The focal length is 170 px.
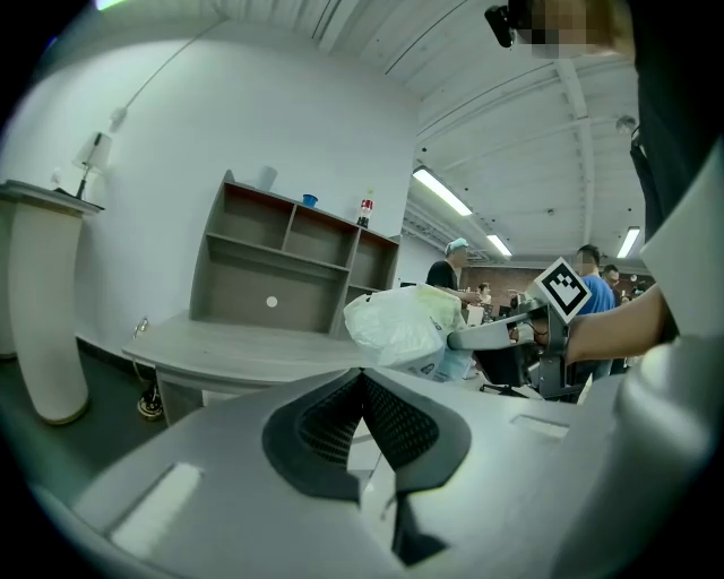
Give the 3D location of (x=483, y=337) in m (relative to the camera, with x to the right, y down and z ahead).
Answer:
(0.150, 0.063, 0.180)

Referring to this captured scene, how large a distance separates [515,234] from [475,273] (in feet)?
7.360

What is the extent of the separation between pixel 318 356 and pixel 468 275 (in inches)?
238.16

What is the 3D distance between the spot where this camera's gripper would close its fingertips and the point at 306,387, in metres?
0.049

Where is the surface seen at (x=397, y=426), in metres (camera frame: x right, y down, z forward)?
(0.017, 0.069, 0.069)

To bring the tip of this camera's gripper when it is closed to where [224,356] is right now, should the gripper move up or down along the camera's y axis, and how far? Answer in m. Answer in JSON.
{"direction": "down", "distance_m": 0.144}

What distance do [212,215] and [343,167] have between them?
2.315ft

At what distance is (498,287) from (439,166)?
4.335m

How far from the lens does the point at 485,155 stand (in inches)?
60.52

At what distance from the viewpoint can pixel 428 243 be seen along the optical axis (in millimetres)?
4687

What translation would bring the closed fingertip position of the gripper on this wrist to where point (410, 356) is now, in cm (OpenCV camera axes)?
(4.2, 1.9, 5.6)

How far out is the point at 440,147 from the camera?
1698 mm

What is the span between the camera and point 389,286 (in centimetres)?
92.6

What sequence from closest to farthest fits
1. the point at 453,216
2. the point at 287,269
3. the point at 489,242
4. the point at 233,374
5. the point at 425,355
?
the point at 425,355
the point at 233,374
the point at 287,269
the point at 453,216
the point at 489,242

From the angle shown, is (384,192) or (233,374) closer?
(233,374)

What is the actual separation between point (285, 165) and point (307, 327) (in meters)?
0.826

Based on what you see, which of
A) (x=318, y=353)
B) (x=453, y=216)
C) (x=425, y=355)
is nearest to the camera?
(x=425, y=355)

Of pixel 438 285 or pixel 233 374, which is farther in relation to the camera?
pixel 438 285

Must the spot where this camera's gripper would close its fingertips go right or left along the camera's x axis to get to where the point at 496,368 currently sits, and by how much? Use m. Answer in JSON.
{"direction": "right", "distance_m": 0.182}

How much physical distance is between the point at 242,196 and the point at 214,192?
0.148m

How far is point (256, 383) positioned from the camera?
0.354 metres

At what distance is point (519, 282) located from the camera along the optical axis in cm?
400.6

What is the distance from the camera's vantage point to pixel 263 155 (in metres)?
0.640

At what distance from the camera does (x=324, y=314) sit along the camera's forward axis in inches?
34.30

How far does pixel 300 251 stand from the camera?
78.8cm

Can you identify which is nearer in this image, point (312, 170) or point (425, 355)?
point (425, 355)

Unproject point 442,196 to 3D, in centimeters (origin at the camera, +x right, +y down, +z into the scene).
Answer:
(111.8, -125.9, 207.3)
